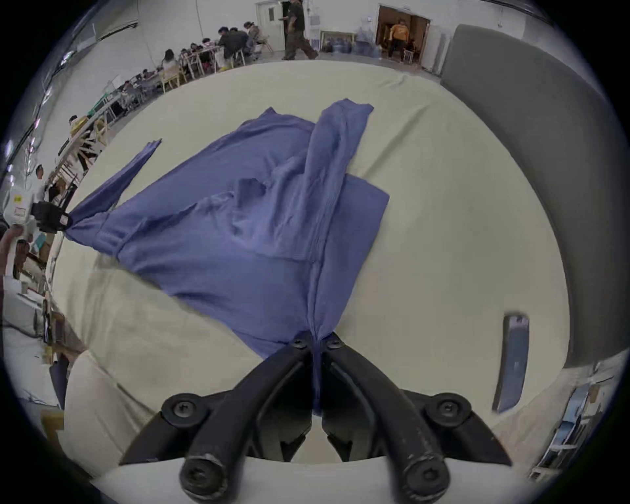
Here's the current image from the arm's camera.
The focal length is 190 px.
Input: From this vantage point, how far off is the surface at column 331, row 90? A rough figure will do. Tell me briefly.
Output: Close to 16 inches.
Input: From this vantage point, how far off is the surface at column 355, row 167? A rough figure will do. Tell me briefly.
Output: Close to 10 inches.
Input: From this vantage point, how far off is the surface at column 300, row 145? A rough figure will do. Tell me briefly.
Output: Close to 8 inches.
